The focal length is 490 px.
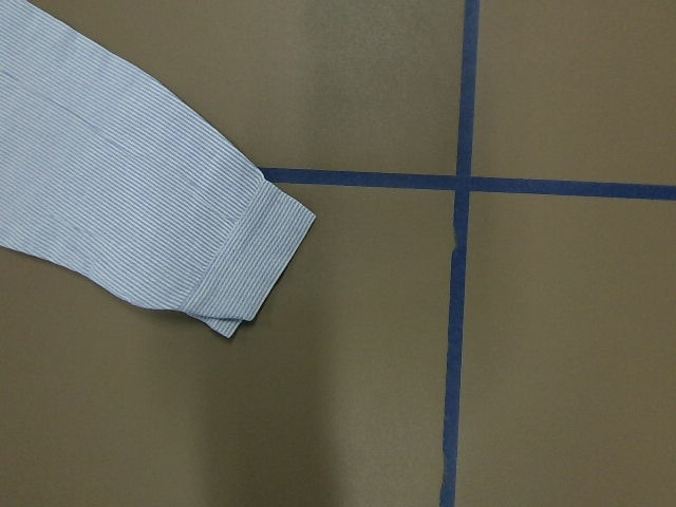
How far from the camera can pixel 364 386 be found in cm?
33.1

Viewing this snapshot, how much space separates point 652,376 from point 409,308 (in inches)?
6.62

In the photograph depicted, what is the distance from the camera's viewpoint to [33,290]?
0.34 metres

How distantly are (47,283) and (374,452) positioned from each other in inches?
10.06

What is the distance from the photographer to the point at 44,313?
340 mm

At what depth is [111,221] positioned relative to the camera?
1.116 feet

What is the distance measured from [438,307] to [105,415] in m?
0.24

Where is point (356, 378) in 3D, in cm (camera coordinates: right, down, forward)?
(1.2, 8.6, 33.2)

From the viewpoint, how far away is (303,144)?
339mm

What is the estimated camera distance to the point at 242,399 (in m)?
0.33

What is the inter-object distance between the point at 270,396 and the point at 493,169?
0.713 ft

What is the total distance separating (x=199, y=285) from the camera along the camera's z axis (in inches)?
12.96

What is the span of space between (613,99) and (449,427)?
0.817 ft

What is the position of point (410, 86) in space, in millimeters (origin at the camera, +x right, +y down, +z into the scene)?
(49, -114, 337)

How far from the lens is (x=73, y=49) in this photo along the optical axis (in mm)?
345

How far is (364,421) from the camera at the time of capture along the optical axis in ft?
1.09

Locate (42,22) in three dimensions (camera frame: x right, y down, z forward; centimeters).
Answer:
(-21.2, -16.4, 34.7)

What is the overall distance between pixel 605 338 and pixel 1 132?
0.44 metres
